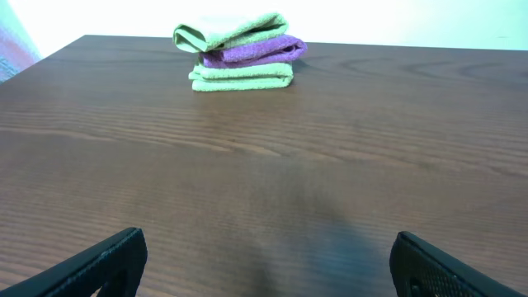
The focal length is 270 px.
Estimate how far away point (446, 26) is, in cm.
54.5
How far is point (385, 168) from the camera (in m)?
0.302
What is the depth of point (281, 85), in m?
0.430
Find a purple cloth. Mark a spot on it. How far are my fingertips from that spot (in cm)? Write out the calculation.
Where the fingertips would meet: at (263, 243), depth ≈ 9.5 cm
Purple cloth: at (281, 49), depth ≈ 41.3 cm
Forward = object depth - fingertip depth = 41.3 - 9.5 = 31.8 cm
Right of the fingertips ≈ 2.5 cm
Down from the fingertips ≈ -18.8 cm
Total distance = √(forward² + right² + down²) = √(31.8² + 2.5² + (-18.8)²) = 37.0 cm
